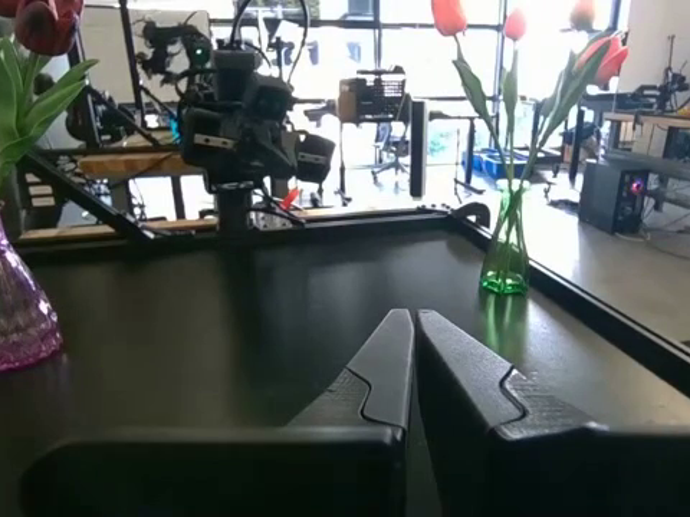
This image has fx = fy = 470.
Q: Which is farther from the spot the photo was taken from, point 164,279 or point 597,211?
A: point 597,211
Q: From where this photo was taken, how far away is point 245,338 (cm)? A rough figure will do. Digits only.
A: 47
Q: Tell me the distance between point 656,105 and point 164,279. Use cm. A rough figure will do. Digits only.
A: 392
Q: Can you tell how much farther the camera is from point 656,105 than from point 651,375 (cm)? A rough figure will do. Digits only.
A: 294
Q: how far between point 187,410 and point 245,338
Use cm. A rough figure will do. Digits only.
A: 11
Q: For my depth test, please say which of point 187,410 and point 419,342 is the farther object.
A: point 187,410
